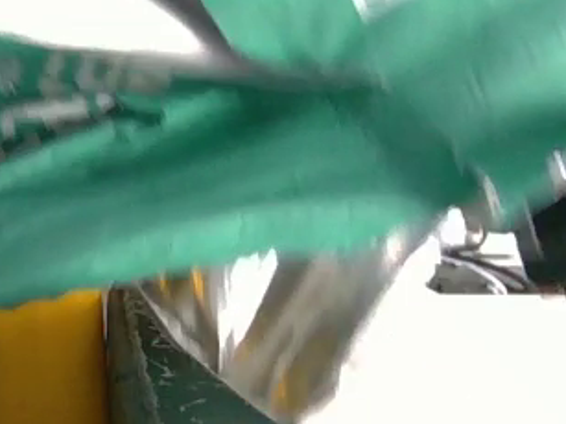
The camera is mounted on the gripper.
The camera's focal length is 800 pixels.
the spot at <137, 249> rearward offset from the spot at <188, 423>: 35 mm.
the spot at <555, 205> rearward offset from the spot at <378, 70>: 84 mm.
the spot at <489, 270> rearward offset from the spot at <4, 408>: 647 mm.
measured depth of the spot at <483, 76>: 118 mm.
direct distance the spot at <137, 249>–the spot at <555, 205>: 119 mm.
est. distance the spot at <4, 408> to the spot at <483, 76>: 81 mm.
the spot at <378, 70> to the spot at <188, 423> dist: 60 mm.
